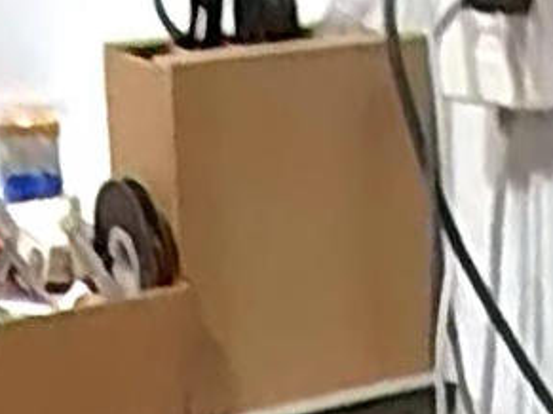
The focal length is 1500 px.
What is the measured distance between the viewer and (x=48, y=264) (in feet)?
3.29

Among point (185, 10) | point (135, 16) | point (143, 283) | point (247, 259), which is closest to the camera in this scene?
point (143, 283)

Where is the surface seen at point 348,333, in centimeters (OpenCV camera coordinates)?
(5.2, 9.1, 108.9)

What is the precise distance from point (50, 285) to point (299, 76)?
215 millimetres

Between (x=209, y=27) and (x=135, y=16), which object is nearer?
(x=209, y=27)

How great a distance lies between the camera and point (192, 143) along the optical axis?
44.75 inches

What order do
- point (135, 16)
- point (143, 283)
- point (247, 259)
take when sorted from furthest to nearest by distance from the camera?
point (135, 16)
point (247, 259)
point (143, 283)

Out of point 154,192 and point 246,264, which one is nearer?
point 154,192

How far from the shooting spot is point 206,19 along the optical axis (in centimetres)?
102.1

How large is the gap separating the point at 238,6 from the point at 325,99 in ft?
0.31

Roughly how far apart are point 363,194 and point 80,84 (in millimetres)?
744

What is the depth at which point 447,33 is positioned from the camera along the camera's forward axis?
0.94m

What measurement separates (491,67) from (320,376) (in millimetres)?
312

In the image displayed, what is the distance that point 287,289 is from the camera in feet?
3.64

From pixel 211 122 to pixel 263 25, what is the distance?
0.12 metres

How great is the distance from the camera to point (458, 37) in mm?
932

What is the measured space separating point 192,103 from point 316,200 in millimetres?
137

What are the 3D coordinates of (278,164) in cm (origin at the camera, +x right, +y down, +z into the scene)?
(0.1, -3.0, 106.1)

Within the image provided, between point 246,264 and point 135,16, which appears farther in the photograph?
point 135,16

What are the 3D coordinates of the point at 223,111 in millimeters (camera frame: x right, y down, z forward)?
(-39, -70, 1096)

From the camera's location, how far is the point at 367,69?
92.1 centimetres

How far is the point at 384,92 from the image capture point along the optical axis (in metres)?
0.92

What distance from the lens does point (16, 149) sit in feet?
3.73
